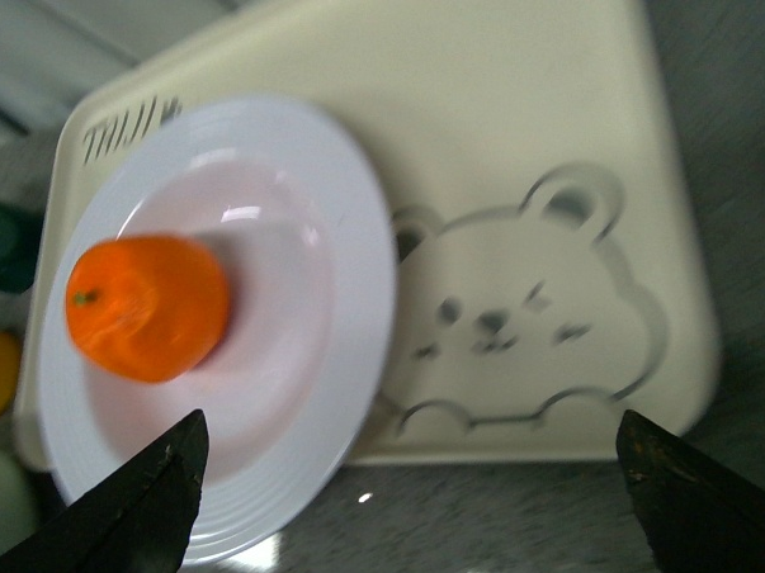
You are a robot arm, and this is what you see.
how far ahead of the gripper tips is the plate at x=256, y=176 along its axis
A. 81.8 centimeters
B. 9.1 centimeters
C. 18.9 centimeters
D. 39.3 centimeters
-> C
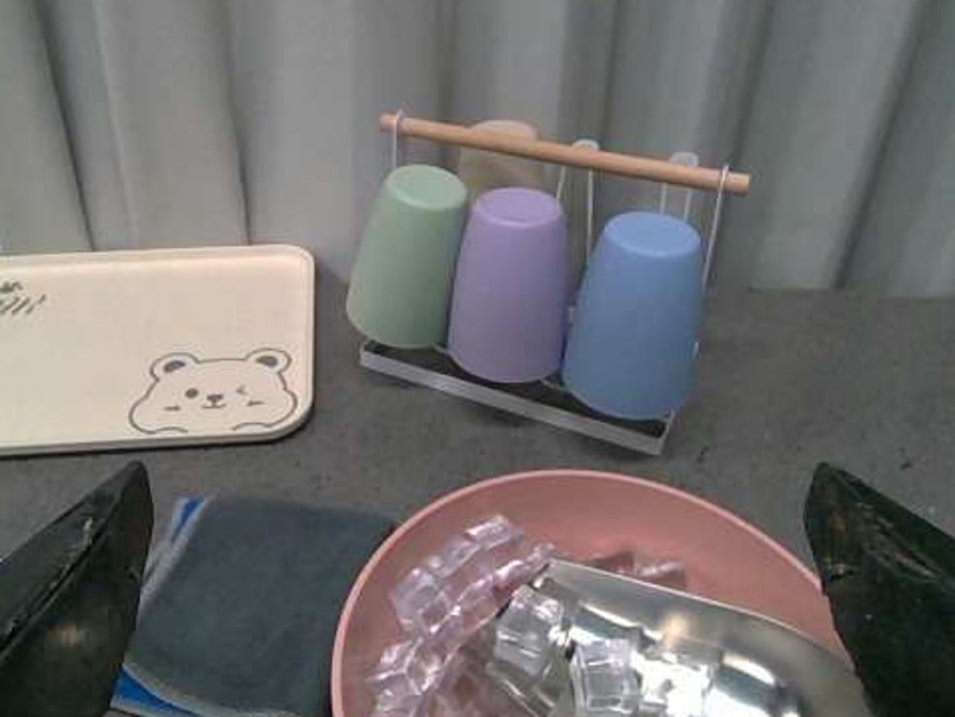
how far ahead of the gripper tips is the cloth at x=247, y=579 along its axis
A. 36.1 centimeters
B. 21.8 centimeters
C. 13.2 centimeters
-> B
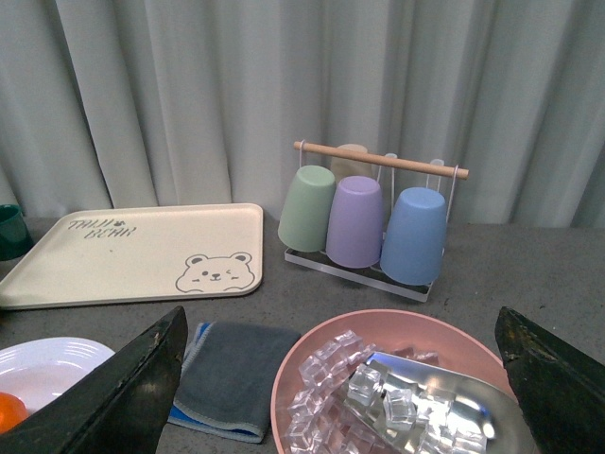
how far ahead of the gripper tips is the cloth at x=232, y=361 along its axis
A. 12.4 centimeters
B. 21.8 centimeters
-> B
